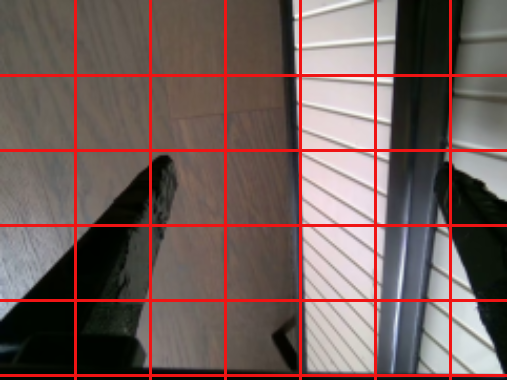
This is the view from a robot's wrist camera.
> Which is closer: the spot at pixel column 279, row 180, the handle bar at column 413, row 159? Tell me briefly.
It's the handle bar at column 413, row 159.
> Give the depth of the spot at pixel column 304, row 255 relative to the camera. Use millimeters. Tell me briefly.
Approximately 335 mm.
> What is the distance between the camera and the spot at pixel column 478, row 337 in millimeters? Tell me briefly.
142 mm from the camera.
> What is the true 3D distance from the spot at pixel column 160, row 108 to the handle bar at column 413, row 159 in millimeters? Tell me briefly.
Roughly 311 mm.
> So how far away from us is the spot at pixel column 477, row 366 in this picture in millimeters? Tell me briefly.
Somewhere near 146 mm.
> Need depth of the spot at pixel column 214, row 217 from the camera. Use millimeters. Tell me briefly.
The spot at pixel column 214, row 217 sits about 455 mm away.
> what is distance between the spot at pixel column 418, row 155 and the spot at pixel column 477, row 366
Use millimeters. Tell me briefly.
About 97 mm apart.
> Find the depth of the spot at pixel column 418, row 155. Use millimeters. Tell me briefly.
150 mm, roughly.
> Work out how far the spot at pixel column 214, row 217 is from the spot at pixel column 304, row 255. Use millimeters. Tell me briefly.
The distance is about 158 mm.
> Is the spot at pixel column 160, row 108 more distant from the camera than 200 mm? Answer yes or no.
Yes
